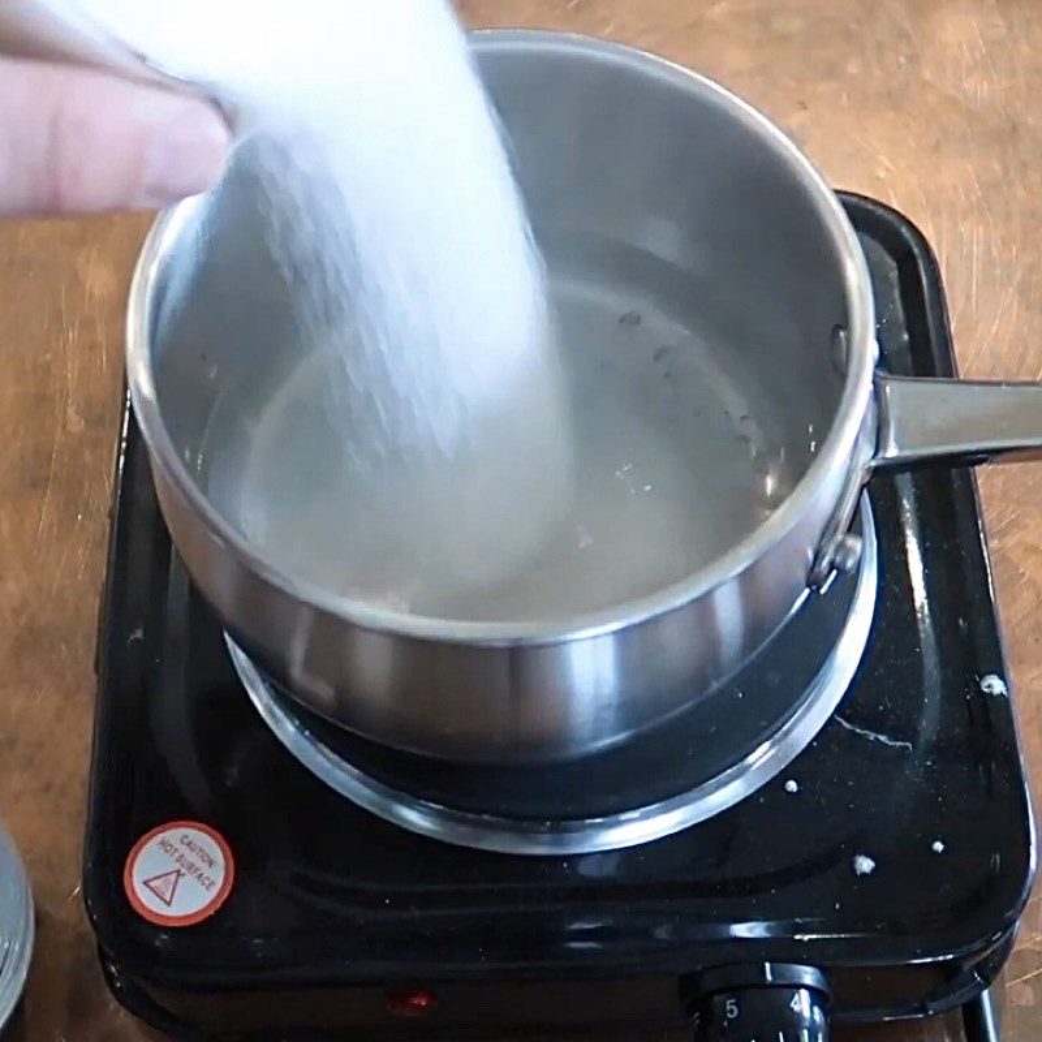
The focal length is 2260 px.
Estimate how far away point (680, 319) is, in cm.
74.2
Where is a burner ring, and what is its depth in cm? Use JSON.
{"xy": [586, 825], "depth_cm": 58.7}
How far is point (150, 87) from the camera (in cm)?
51.2
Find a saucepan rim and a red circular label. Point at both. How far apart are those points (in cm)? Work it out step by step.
Saucepan rim: pixel (595, 619), depth ~ 51.0 cm
Red circular label: pixel (179, 874), depth ~ 58.4 cm
Gap across the image ~ 12.6 cm
Depth gap = 58.4 - 51.0 = 7.4 cm
Total distance = sqrt(gap across the image**2 + depth gap**2) = sqrt(12.6**2 + 7.4**2) = 14.6 cm
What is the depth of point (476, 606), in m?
0.642
